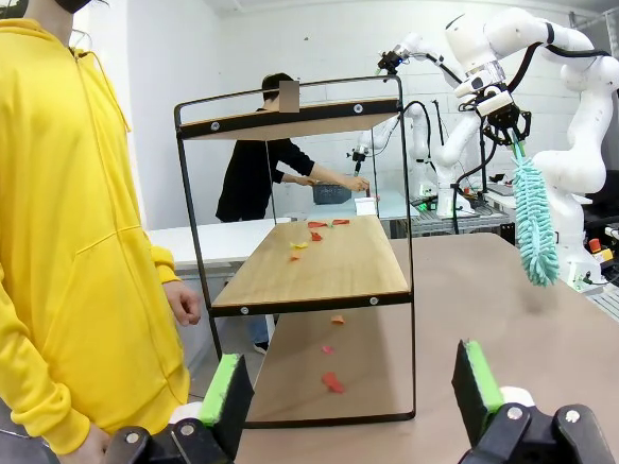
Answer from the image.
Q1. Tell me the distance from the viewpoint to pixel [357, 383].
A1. Approximately 47.7cm.

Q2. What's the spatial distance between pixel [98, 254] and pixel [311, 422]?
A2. Around 34.0cm, point to point.

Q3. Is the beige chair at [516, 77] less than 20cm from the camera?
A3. I'd need a view that shows the beige chair, and this one doesn't.

